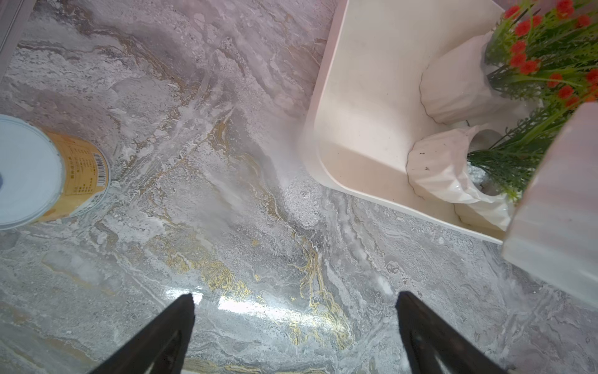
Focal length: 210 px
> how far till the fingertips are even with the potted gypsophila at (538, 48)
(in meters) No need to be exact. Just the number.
0.14
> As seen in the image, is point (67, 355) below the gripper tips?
yes
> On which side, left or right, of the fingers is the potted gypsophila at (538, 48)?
right
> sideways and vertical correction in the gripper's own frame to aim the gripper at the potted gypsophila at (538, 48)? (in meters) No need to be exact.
0.20 right; 0.10 up
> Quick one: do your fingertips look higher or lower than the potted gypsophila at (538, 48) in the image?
lower
